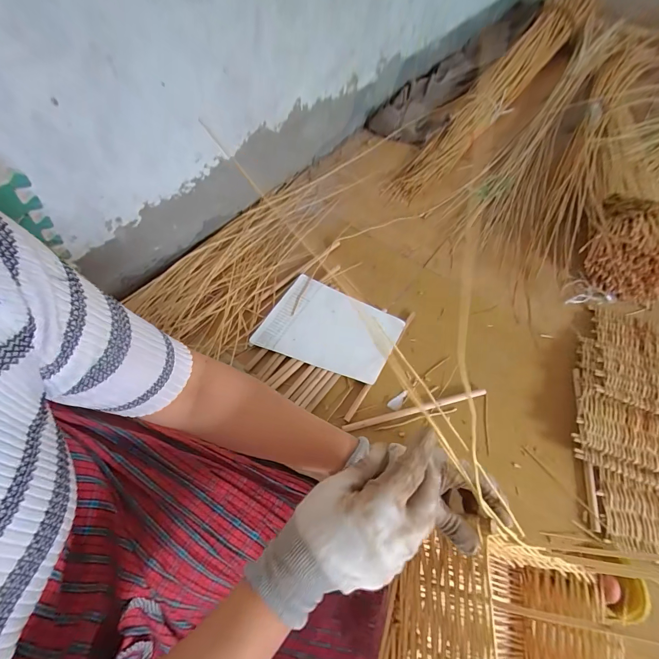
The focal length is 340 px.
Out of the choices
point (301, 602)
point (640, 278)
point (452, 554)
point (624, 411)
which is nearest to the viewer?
point (301, 602)

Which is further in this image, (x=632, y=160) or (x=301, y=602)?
(x=632, y=160)

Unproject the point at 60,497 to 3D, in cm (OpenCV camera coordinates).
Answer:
(-19.6, 12.2, 24.5)

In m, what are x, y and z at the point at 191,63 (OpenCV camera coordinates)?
(-0.292, -0.565, 0.714)

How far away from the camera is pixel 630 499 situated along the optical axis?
2.349ft

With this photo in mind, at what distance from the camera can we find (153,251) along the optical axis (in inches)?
36.98

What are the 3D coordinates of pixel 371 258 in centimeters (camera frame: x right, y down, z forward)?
(13.6, -22.9, 107.8)

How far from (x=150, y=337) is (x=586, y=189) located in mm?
1319

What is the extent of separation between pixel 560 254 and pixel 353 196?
70.6cm

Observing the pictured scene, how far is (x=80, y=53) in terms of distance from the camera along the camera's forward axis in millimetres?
563

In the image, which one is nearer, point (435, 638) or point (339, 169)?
point (435, 638)

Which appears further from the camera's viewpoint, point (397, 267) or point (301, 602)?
point (397, 267)

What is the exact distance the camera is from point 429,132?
4.437 ft

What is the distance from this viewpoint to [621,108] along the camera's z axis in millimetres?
1242

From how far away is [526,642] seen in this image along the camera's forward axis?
0.506 m

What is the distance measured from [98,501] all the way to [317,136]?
1.196m

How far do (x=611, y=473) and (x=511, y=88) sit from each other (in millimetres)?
1494

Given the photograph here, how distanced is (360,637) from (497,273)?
935 millimetres

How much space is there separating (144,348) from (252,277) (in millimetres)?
714

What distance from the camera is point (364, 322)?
0.934 meters

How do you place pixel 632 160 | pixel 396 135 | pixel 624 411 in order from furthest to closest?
1. pixel 396 135
2. pixel 632 160
3. pixel 624 411

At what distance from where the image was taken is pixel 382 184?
3.997ft

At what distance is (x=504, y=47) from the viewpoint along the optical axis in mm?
1664
